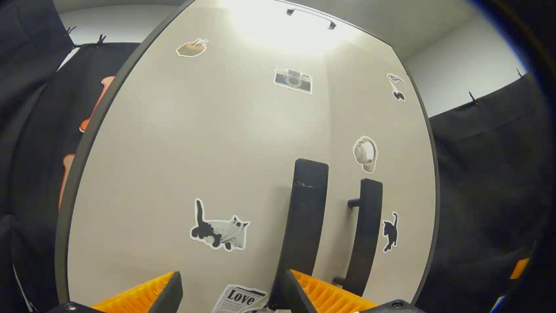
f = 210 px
camera depth of point (64, 146): 18 inches
point (110, 48) camera depth: 25 inches
est. distance point (110, 48) to point (131, 43): 4 inches
point (125, 31) → point (64, 146) length: 33 inches
distant one of point (146, 289), point (196, 199): point (196, 199)
estimated depth of point (344, 310): 3 inches
point (196, 199) → point (344, 310) length: 6 inches
